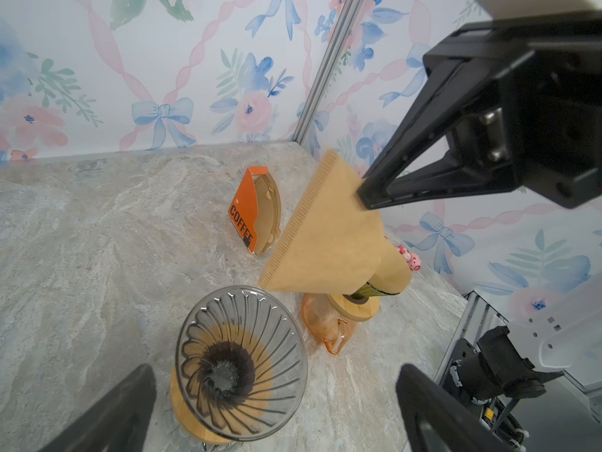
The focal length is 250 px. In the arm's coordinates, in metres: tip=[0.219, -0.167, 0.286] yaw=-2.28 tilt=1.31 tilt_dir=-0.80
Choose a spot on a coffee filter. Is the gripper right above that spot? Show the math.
Coffee filter: at (330, 242)
Going straight down, the gripper lands at: (220, 443)
Gap right in the image: about 0.043 m
Gap up in the image: about 0.090 m
Image right, in the arm's axes = (cos(yaw), sin(yaw)) = (cos(-2.28), sin(-2.28)) = (-0.651, -0.759)
Image up, in the arm's axes = (-sin(yaw), cos(yaw)) = (0.759, -0.651)
Move = gap right * image right + gap up * image up = 0.043 * (-0.651, -0.759) + 0.090 * (0.759, -0.651) = (0.040, -0.091) m
Target = tip + move = (0.219, -0.167) + (0.040, -0.091) = (0.259, -0.258) m
Length of the move = sqrt(0.040^2 + (-0.091)^2) = 0.099 m
Lined up (within 0.02 m)? 0.099 >= 0.02, so no
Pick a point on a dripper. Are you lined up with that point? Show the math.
Dripper: at (241, 360)
Going straight down, the gripper lands at: (220, 443)
Gap right in the image: about 0.021 m
Gap up in the image: about 0.074 m
Image right, in the arm's axes = (cos(yaw), sin(yaw)) = (cos(-2.28), sin(-2.28)) = (-0.651, -0.759)
Image up, in the arm's axes = (-sin(yaw), cos(yaw)) = (0.759, -0.651)
Move = gap right * image right + gap up * image up = 0.021 * (-0.651, -0.759) + 0.074 * (0.759, -0.651) = (0.042, -0.064) m
Target = tip + move = (0.219, -0.167) + (0.042, -0.064) = (0.261, -0.231) m
Length of the move = sqrt(0.042^2 + (-0.064)^2) = 0.077 m
Lined up (within 0.02 m)? 0.077 >= 0.02, so no
